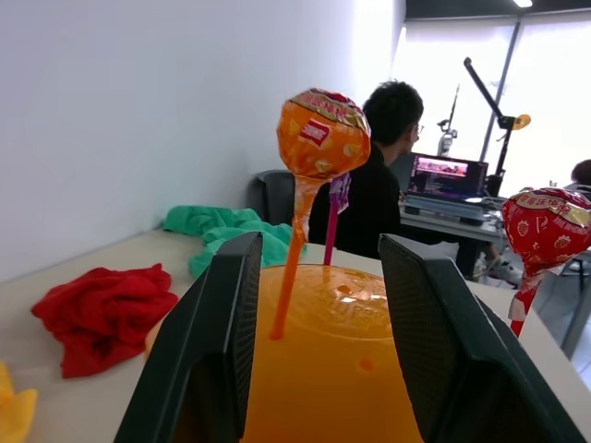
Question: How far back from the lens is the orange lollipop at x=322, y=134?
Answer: 11.0 centimetres

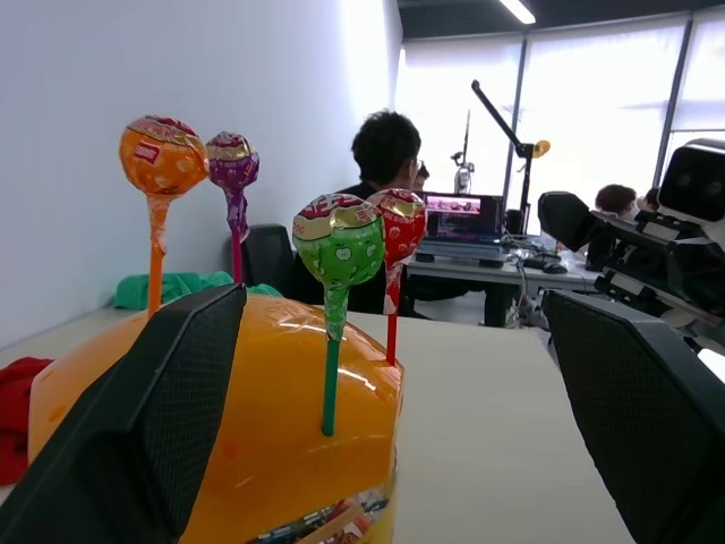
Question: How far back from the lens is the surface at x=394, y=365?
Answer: 20.5 centimetres

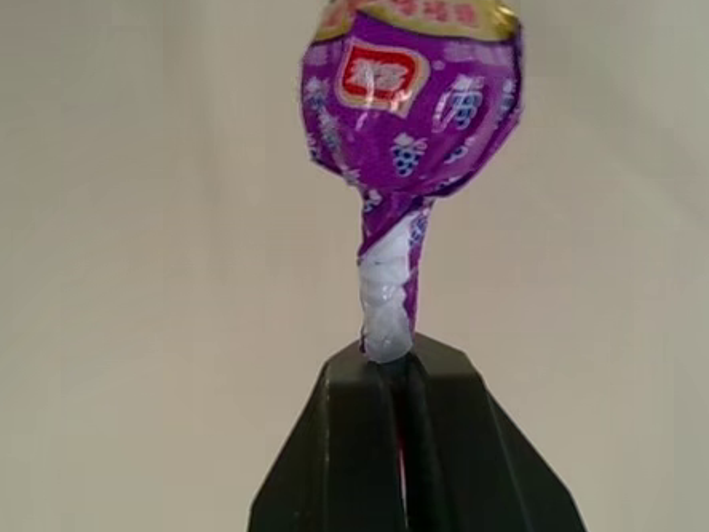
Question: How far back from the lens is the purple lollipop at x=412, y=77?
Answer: 7.9 centimetres

